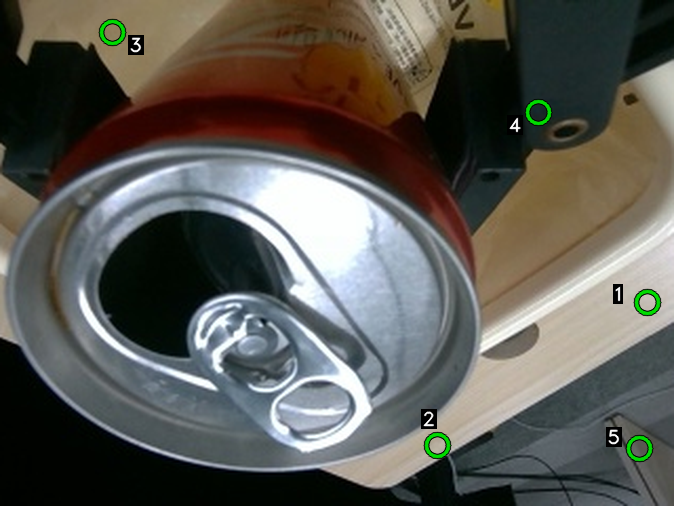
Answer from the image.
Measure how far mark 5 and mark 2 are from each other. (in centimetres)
Close to 135.0 centimeters.
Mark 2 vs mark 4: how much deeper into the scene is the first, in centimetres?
About 39.4 centimeters further away.
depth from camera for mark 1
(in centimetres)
It's 33.8 centimeters away.
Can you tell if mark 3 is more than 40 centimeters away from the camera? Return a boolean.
False
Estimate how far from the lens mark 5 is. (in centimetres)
Approximately 143.6 centimeters.
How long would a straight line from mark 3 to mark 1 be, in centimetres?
They're about 38.9 centimeters apart.
